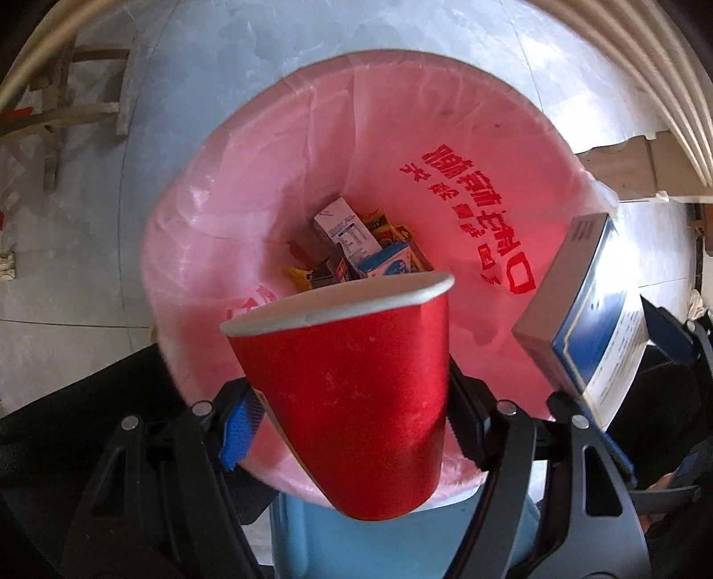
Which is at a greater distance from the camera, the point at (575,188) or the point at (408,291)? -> the point at (575,188)
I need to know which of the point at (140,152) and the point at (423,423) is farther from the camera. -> the point at (140,152)
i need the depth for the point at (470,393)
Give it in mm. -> 82 millimeters
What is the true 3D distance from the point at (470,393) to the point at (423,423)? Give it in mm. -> 21 millimeters
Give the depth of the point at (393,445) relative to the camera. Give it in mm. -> 72 millimeters
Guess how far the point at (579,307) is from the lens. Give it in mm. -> 64 millimeters
